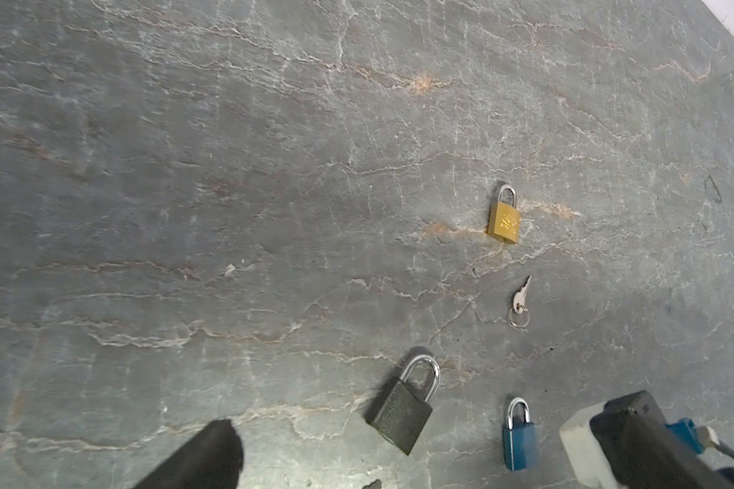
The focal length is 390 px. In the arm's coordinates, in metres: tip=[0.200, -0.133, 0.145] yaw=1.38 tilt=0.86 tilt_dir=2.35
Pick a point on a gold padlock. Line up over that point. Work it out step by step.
Gold padlock: at (504, 223)
Where the gripper would land: (276, 374)
Gap right in the picture ~ 0.156 m
Gap up in the picture ~ 0.091 m
Picture right, in the arm's axes = (cos(yaw), sin(yaw)) = (cos(1.38), sin(1.38)) = (0.190, 0.982)
Picture up, in the arm's axes = (-sin(yaw), cos(yaw)) = (-0.982, 0.190)
Move = gap right * picture right + gap up * picture up = 0.156 * (0.190, 0.982) + 0.091 * (-0.982, 0.190) = (-0.060, 0.170) m
Target = tip + move = (0.200, -0.133) + (-0.060, 0.170) = (0.140, 0.037) m
Length of the move = sqrt((-0.060)**2 + 0.170**2) = 0.180 m
Lined up before the move (within 0.02 m)? 0.180 >= 0.02, so no
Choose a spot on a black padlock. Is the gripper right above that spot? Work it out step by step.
Black padlock: at (405, 408)
Where the gripper would land: (276, 374)
Gap right in the picture ~ 0.071 m
Gap up in the picture ~ -0.021 m
Picture right, in the arm's axes = (cos(yaw), sin(yaw)) = (cos(1.38), sin(1.38)) = (0.190, 0.982)
Picture up, in the arm's axes = (-sin(yaw), cos(yaw)) = (-0.982, 0.190)
Move = gap right * picture right + gap up * picture up = 0.071 * (0.190, 0.982) + (-0.021) * (-0.982, 0.190) = (0.034, 0.066) m
Target = tip + move = (0.200, -0.133) + (0.034, 0.066) = (0.234, -0.067) m
Length of the move = sqrt(0.034**2 + 0.066**2) = 0.074 m
Lined up (within 0.02 m)? 0.074 >= 0.02, so no
